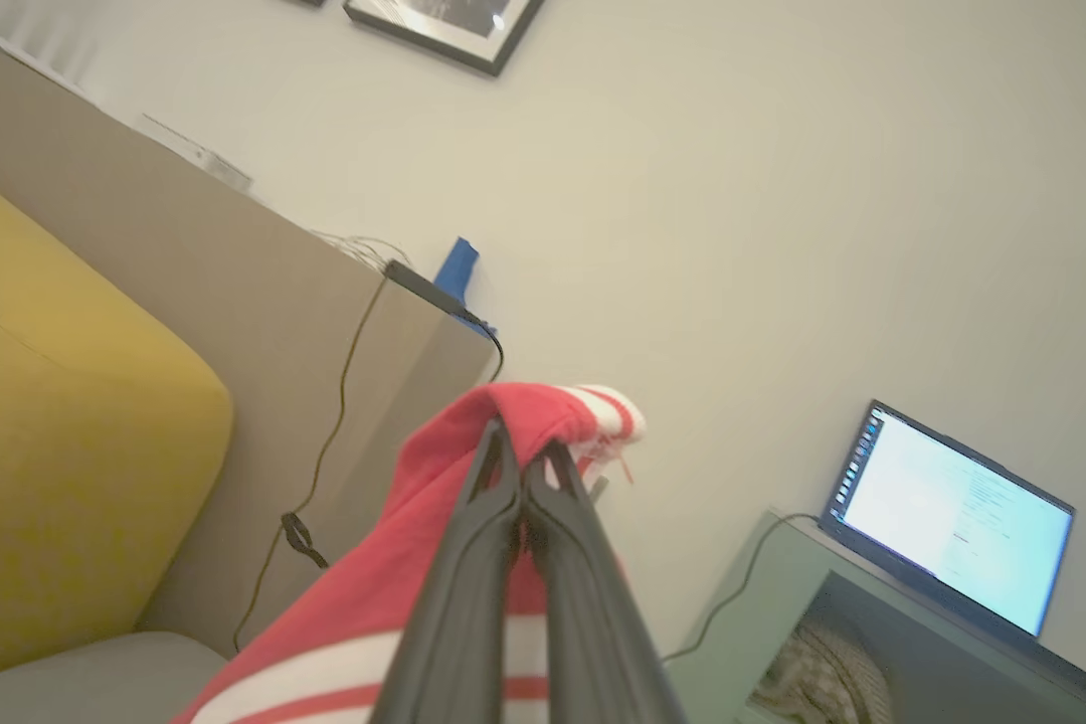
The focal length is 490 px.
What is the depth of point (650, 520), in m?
0.839
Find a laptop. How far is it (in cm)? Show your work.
Location: (951, 513)
Opposite edges: (916, 588), (989, 458)
Span in pixels = sqrt((989 - 916)**2 + (588 - 458)**2) = 149 px
Physical span ~ 22.9 cm
Depth = focal length * physical span / span in pixels = 490 * 22.9 / 149 = 75.3 cm
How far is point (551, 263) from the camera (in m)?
0.932
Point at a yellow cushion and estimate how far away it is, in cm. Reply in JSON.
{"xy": [7, 422], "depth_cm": 43.6}
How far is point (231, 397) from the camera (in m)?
0.719
